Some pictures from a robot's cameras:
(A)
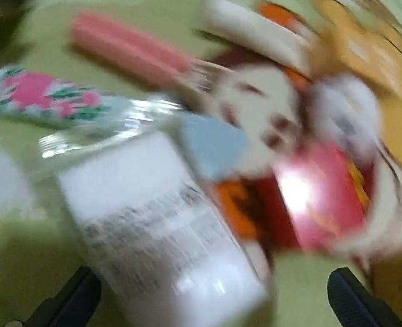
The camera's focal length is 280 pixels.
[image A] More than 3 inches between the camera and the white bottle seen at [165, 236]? Yes.
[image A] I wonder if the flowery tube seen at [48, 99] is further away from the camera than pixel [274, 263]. No.
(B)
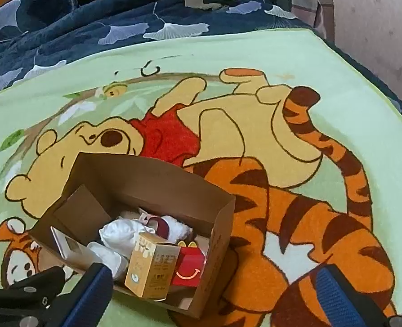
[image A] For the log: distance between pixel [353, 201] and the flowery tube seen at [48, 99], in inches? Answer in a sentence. Going straight from pixel [353, 201] to the flowery tube seen at [48, 99] covers 7.7 inches.
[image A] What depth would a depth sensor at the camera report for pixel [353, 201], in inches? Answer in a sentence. The estimated depth of pixel [353, 201] from the camera is 6.1 inches.
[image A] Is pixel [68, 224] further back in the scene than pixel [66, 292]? Yes.
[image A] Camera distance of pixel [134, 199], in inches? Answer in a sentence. From the lens, pixel [134, 199] is about 4.7 inches away.
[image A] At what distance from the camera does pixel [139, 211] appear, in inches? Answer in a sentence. As far as I can tell, pixel [139, 211] is 4.7 inches from the camera.
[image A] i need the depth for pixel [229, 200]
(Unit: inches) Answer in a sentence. The distance between the lens and pixel [229, 200] is 6.5 inches.
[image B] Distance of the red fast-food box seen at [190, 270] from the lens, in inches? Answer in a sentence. The range from the camera to the red fast-food box seen at [190, 270] is 14.4 inches.
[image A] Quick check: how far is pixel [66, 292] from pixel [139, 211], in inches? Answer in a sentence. The actual distance between pixel [66, 292] and pixel [139, 211] is close to 1.9 inches.
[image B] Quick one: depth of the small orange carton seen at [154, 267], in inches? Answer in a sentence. The camera sees the small orange carton seen at [154, 267] at a depth of 13.0 inches.
